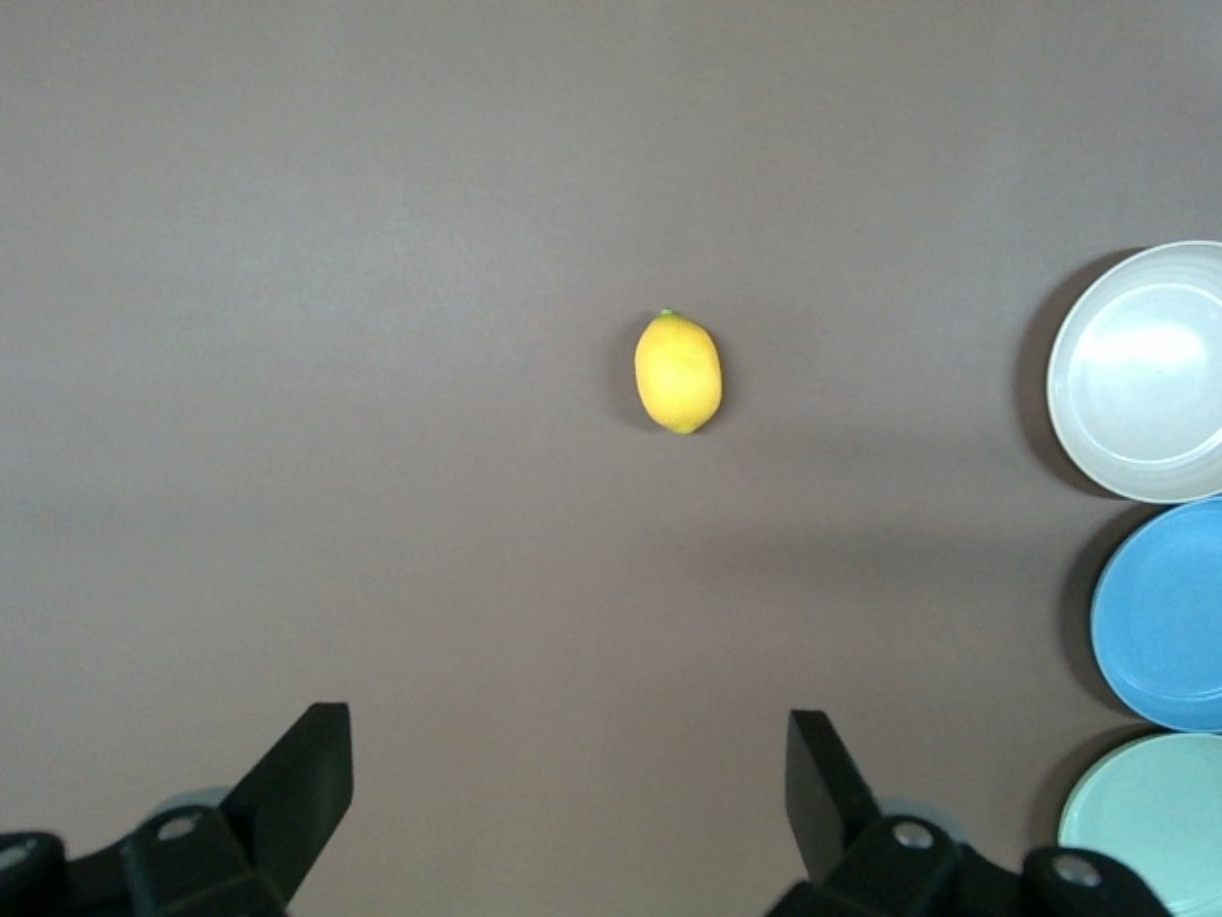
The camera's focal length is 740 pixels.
The lemon has a width of 61 millimeters.
The span of the lemon along its longest direction is 87 millimeters.
Between the mint-green plate located at (1142, 807) and the lemon, the one more in the foreground is the lemon.
